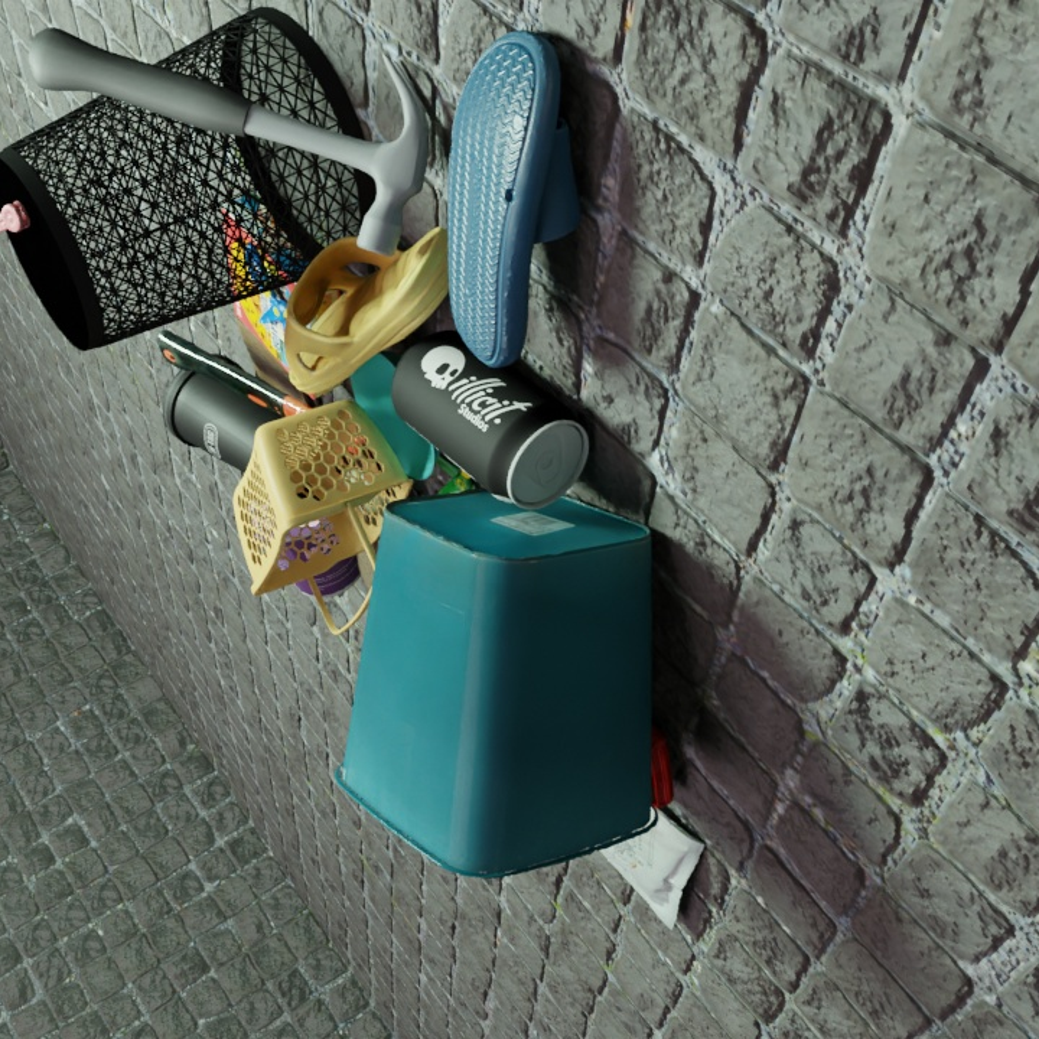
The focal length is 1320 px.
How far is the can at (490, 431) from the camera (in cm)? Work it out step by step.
Endpoints: (408, 347), (569, 489)
True span ≈ 15.6 cm
Span in the image = sqrt((569 - 408)^2 + (489 - 347)^2) = 215 px
Depth = focal length * true span / span in the image = 1320 * 15.6 / 215 = 95.8 cm
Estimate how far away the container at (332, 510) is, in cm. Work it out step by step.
Endpoints: (315, 408), (315, 584)
True span ≈ 15.4 cm
Span in the image = 584 - 408 = 176 px
Depth = focal length * true span / span in the image = 1320 * 15.4 / 176 = 115.5 cm
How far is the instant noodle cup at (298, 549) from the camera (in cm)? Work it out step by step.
Endpoints: (240, 541), (359, 542)
True span ≈ 12.9 cm
Span in the image = sqrt((359 - 240)^2 + (542 - 541)^2) = 119 px
Depth = focal length * true span / span in the image = 1320 * 12.9 / 119 = 143.1 cm
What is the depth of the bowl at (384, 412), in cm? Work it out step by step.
Endpoints: (365, 362), (421, 480)
True span ≈ 10.8 cm
Span in the image = sqrt((421 - 365)^2 + (480 - 362)^2) = 131 px
Depth = focal length * true span / span in the image = 1320 * 10.8 / 131 = 108.8 cm
